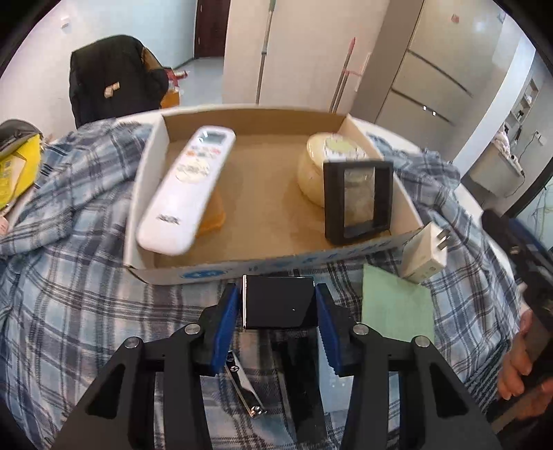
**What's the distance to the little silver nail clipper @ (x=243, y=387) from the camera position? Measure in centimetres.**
11.0

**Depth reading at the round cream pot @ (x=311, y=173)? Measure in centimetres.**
18.3

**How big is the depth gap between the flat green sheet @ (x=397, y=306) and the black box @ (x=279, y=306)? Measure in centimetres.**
3.7

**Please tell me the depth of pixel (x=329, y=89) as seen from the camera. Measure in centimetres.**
118.7

